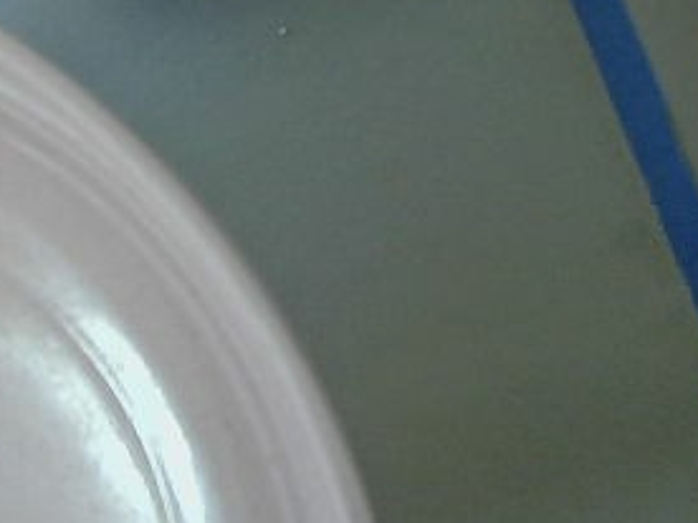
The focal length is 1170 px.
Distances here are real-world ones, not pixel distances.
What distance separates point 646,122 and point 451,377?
0.070 m

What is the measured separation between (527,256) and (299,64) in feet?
0.237

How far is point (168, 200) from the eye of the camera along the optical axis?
0.511 ft

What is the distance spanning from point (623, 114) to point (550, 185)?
0.021m

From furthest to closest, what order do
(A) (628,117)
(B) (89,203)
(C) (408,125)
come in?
(C) (408,125)
(A) (628,117)
(B) (89,203)

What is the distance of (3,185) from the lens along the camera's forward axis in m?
0.169

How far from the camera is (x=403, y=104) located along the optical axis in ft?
0.891

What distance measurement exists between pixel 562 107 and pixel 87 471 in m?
0.134

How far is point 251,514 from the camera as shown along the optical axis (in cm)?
16.7

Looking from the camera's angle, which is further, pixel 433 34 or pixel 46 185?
pixel 433 34

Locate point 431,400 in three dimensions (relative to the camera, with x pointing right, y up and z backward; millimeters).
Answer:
(19, -32, -270)

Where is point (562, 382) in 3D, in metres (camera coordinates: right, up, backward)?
(0.046, -0.026, -0.257)

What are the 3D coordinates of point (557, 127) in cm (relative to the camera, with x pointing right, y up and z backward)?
(4.5, 2.9, -25.7)

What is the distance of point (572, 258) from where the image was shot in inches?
10.09

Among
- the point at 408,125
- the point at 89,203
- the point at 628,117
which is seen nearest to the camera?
the point at 89,203

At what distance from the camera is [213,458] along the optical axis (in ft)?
0.555

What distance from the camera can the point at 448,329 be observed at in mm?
268

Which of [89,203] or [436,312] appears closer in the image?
[89,203]

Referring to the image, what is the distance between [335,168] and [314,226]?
15 mm

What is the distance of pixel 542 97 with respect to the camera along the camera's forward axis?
258 millimetres

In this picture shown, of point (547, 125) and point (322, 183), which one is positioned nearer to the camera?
point (547, 125)

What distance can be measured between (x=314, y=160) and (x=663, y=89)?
8.2cm

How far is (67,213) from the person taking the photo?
0.168m
